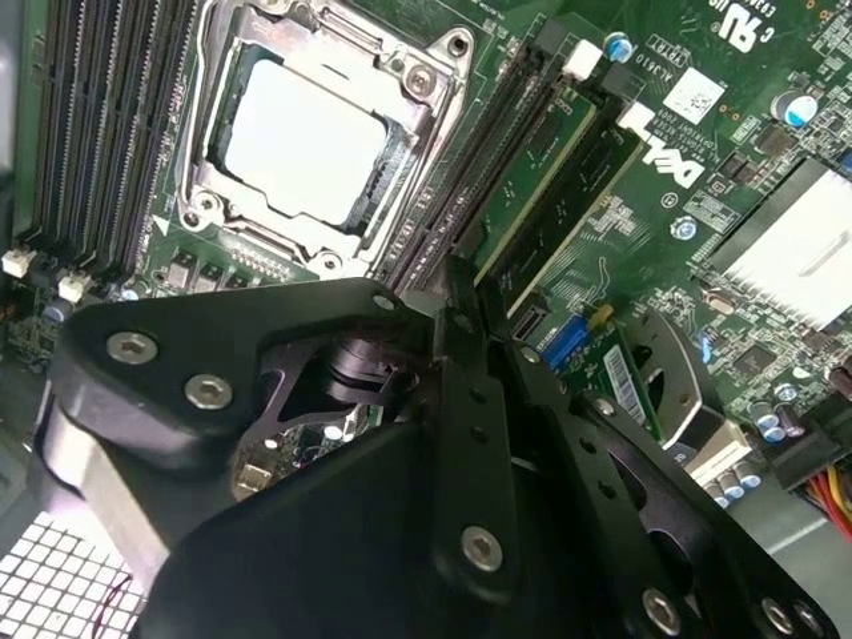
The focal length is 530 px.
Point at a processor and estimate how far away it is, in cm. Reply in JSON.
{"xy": [304, 140], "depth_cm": 16.2}
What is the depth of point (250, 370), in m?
0.078
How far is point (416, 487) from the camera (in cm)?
7.4
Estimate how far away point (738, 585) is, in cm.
8.1
